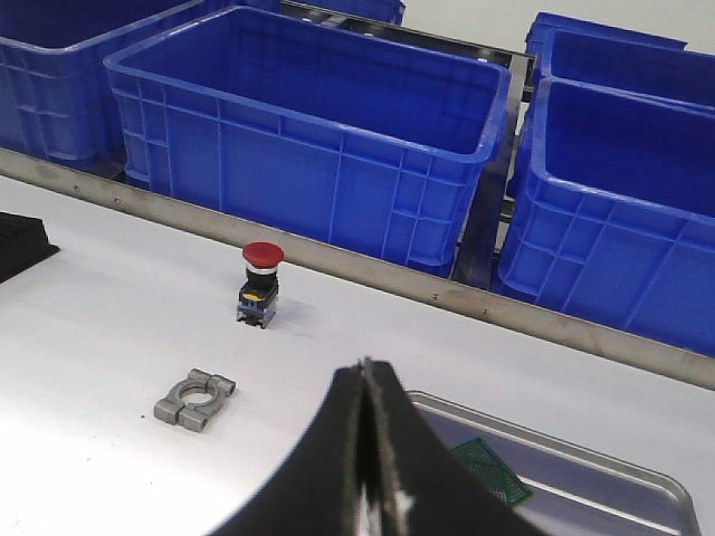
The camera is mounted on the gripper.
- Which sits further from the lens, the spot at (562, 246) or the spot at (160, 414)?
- The spot at (562, 246)
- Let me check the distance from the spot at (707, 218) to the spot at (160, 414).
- 19.4 inches
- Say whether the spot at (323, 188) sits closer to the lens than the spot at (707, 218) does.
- No
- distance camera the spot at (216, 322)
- 20.9 inches
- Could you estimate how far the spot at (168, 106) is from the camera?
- 23.5 inches
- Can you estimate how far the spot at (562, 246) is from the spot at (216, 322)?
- 13.8 inches
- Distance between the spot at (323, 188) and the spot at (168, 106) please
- 7.4 inches
